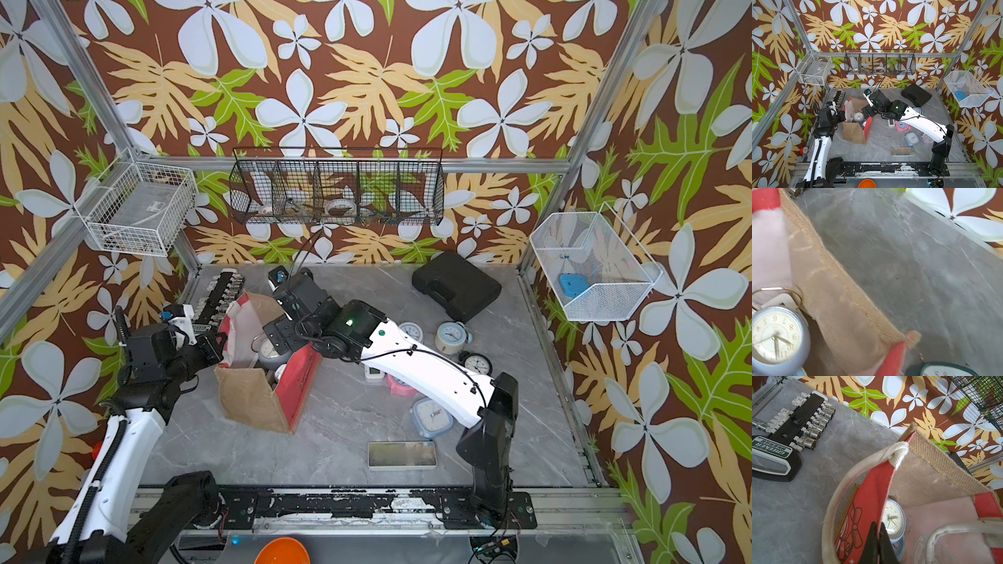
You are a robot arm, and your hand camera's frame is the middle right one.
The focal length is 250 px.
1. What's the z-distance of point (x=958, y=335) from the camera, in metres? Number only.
0.470
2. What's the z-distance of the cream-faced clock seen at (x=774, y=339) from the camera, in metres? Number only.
0.285
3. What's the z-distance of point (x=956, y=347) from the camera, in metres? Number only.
0.460
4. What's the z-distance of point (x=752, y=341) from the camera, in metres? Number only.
0.277
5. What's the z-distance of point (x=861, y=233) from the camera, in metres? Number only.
0.514
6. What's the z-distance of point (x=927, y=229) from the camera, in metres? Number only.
0.559
